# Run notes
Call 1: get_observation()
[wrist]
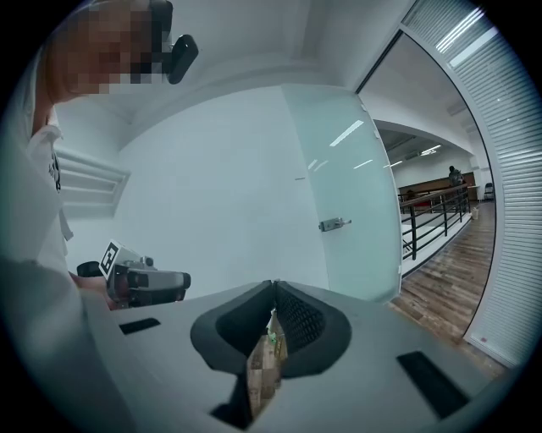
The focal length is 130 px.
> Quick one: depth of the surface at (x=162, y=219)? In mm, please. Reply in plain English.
Somewhere near 908 millimetres.
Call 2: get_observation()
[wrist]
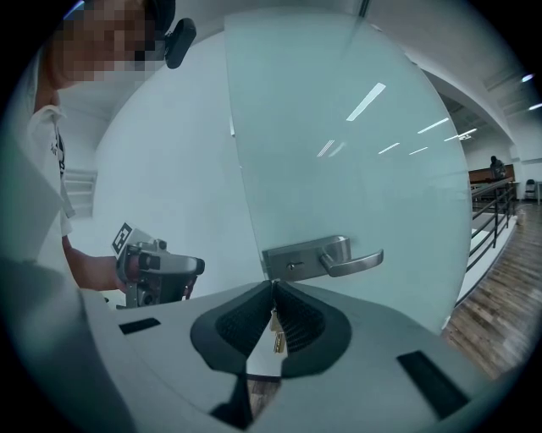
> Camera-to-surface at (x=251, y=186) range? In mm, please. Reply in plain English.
About 247 millimetres.
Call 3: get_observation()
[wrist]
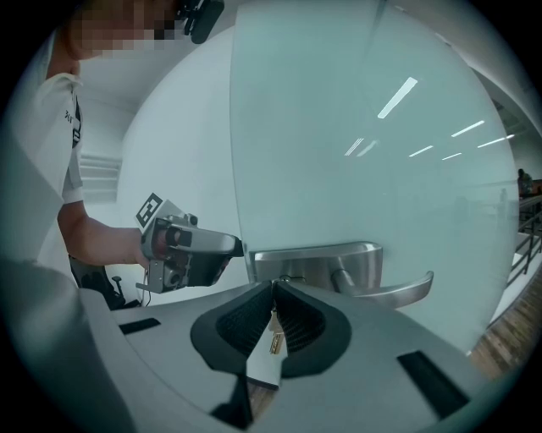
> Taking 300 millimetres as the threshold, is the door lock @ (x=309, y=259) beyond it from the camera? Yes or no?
No.
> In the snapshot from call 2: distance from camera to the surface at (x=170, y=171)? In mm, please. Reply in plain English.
Close to 380 millimetres.
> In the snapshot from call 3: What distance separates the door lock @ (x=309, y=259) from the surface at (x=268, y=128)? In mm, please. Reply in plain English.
Around 187 millimetres, point to point.
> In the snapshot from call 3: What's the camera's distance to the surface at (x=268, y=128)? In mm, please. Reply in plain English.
Depth: 163 millimetres.
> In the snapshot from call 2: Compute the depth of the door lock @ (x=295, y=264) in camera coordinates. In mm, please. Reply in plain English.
Roughly 235 millimetres from the viewpoint.
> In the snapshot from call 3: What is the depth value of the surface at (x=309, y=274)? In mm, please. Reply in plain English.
Roughly 148 millimetres from the viewpoint.
